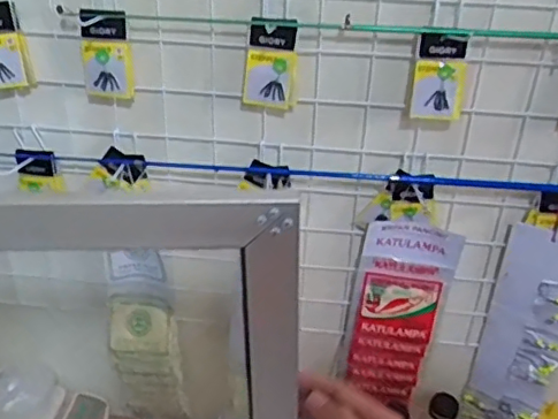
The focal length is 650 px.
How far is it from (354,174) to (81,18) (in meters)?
0.339

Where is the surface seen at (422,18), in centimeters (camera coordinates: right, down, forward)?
(14.7, -19.4, 65.9)

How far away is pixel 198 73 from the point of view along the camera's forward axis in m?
0.717

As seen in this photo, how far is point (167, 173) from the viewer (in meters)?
0.778

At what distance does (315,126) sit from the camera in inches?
29.00

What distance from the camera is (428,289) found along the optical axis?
81.1 cm

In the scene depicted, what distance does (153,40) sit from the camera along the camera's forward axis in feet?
2.299

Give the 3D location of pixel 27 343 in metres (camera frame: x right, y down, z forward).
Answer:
(-0.382, 0.203, 0.981)

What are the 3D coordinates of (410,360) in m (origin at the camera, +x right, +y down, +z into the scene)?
(0.178, 0.205, 0.876)

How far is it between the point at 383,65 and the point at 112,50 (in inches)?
11.40

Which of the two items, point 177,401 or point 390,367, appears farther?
point 177,401

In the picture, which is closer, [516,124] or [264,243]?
[264,243]

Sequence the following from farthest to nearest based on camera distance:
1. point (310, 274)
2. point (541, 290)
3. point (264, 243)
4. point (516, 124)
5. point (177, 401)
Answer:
point (177, 401) → point (310, 274) → point (541, 290) → point (516, 124) → point (264, 243)

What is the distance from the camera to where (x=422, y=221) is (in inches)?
30.16

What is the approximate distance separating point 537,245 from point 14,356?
77.0 centimetres

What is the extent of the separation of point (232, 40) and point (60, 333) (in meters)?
0.537

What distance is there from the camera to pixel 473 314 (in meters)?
0.850

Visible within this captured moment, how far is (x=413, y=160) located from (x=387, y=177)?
0.152ft

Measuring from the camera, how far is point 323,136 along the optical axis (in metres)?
0.741

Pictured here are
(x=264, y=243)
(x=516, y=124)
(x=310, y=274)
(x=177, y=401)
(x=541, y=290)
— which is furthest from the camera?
(x=177, y=401)

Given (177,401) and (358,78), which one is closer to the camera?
(358,78)

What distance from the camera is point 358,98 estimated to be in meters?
0.717

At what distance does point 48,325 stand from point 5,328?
6.9 centimetres
